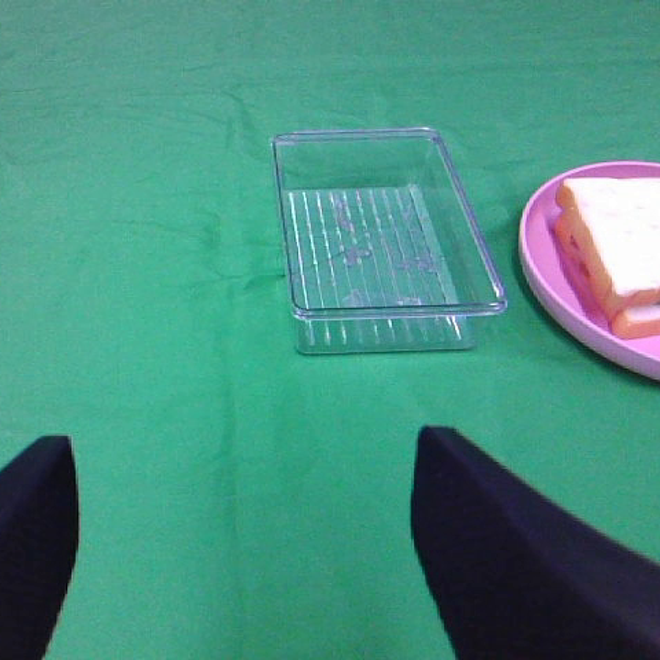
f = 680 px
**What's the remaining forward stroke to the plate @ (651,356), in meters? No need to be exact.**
0.27 m

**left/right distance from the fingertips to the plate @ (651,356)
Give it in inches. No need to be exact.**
right 10 in

